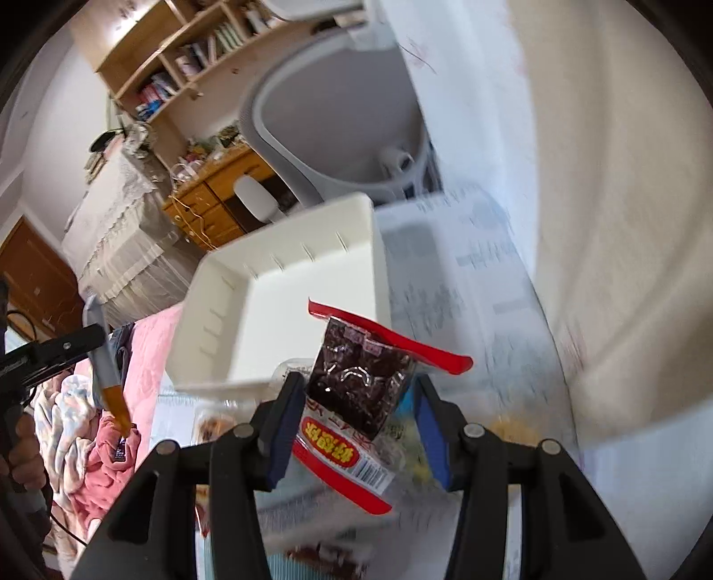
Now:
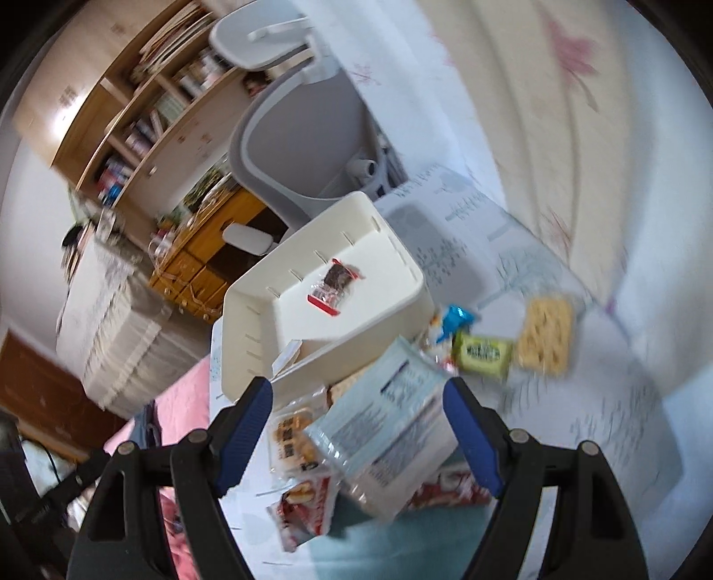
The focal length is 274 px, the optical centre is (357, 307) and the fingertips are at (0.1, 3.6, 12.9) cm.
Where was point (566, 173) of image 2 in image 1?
[620, 309]
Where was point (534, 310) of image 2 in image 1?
[498, 430]
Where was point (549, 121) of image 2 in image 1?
[640, 236]
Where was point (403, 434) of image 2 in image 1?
[294, 500]
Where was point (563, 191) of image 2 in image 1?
[604, 323]
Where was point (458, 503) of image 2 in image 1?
[330, 571]
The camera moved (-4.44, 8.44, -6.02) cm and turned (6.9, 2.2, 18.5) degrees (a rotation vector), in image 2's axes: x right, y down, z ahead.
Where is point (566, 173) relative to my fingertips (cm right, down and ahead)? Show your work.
Match in image 1: (620, 309)
Lens distortion: too large to triangulate
Depth by eye ≈ 16.5 cm
Right of the camera ≈ 18.2 cm
Down from the camera ≈ -11.7 cm
From the fingertips = (right, down, depth) − fingertips = (18.2, -11.7, 16.5) − (0.1, 3.6, 12.9) = (18.1, -15.3, 3.6) cm
Between the fingers? no
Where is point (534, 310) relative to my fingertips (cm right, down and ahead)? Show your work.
Match in image 1: (498, 430)
Lens distortion: too large to triangulate
Depth by eye ≈ 24.7 cm
Right of the camera ≈ 18.7 cm
Down from the camera ≈ 0.3 cm
From the fingertips = (right, down, depth) − fingertips = (18.7, 0.3, 24.7) − (0.1, 3.6, 12.9) = (18.6, -3.3, 11.8) cm
Between the fingers? no
